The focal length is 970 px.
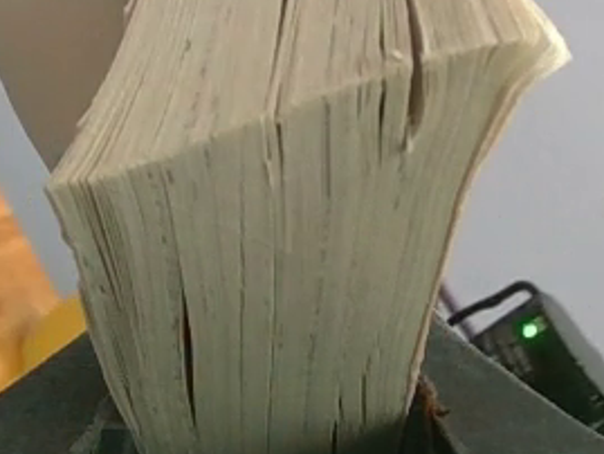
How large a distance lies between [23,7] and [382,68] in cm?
4.6

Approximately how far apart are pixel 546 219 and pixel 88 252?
728 millimetres

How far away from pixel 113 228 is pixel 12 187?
0.747 meters

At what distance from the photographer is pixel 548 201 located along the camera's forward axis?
2.535ft

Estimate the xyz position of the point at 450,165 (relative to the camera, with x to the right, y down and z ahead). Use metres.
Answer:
(0.012, -0.005, 0.079)

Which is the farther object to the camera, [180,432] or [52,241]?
[52,241]

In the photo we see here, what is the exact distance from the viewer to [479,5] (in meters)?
0.075

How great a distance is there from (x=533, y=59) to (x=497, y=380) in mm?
35

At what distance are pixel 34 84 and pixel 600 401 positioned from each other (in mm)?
314

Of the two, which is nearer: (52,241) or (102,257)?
(102,257)

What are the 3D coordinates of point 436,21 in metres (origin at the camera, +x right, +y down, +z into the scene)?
(0.010, -0.016, 0.074)

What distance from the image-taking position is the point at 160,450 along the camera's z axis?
0.089 m

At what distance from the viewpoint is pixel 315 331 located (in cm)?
8.5

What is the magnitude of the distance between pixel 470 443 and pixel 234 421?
22 millimetres

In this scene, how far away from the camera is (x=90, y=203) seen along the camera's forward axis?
3.01 inches

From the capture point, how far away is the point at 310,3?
0.076 m

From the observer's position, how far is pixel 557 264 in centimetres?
78.1

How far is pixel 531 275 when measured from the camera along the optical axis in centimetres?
78.4

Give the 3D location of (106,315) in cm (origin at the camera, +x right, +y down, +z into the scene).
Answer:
(-1.6, 0.7, 8.2)

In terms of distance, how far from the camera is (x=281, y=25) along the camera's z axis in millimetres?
76
